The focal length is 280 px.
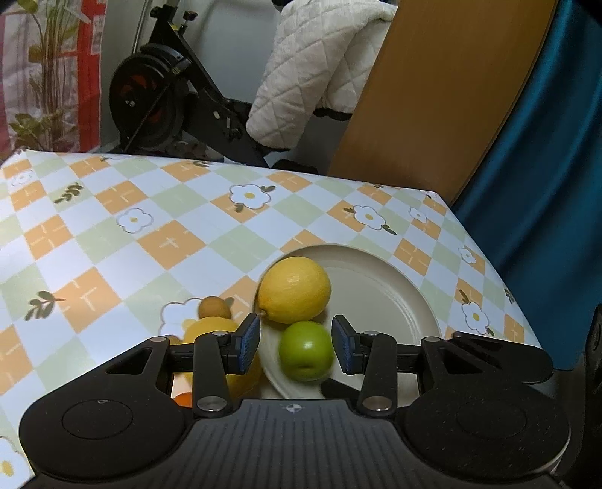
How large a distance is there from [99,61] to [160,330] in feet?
3.234

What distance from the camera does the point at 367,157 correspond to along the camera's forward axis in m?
0.606

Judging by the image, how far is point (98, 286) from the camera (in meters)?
0.218

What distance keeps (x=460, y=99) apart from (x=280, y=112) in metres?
0.453

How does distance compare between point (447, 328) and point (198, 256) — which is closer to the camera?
point (198, 256)

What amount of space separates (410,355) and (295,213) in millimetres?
296

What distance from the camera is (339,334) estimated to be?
13.0cm

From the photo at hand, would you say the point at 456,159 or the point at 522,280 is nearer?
the point at 522,280

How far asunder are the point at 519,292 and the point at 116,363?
666 millimetres

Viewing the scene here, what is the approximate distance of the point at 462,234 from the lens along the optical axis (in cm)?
48.4

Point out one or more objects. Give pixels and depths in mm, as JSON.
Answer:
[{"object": "small brown fruit", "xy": [214, 308], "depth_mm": 219}]

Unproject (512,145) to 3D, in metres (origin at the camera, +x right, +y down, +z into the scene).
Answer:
(0.475, -0.237, 0.438)

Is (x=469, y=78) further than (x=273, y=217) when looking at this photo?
Yes

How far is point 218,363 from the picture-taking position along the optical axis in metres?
0.083

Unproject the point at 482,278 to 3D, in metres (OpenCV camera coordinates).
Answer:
(0.321, 0.041, 0.400)

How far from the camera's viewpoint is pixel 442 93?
1.490 feet

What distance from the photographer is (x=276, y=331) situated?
0.236 metres

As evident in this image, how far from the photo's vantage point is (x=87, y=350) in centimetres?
17.7
